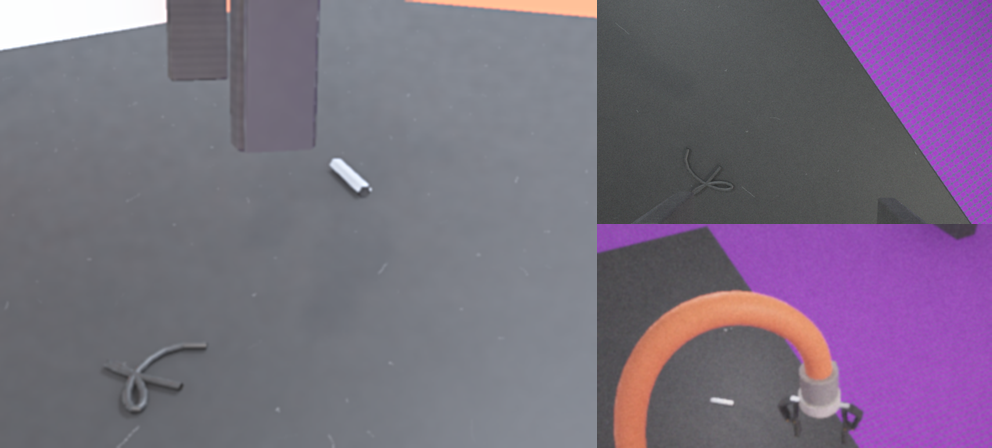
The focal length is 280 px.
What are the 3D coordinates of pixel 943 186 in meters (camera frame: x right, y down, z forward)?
(0.145, 0.073, 0.268)

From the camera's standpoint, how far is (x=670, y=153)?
252 millimetres

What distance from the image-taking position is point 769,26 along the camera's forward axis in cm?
25.2

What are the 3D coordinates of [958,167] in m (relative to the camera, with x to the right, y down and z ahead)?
(0.714, 0.245, 1.213)

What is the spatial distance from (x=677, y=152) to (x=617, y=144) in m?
0.055

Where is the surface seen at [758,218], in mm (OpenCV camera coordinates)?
(-35, 102, 259)

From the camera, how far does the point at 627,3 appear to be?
0.244 meters

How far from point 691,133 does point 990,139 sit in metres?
1.354

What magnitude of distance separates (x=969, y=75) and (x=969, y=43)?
0.132m

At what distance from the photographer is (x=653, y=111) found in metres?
0.249

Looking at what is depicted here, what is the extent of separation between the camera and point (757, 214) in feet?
0.849

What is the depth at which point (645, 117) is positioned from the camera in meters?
0.249

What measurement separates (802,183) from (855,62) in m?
0.123

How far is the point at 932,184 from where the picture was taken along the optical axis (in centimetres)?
26.7

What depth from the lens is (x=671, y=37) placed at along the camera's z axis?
0.812 feet

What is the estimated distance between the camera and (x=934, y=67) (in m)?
1.187
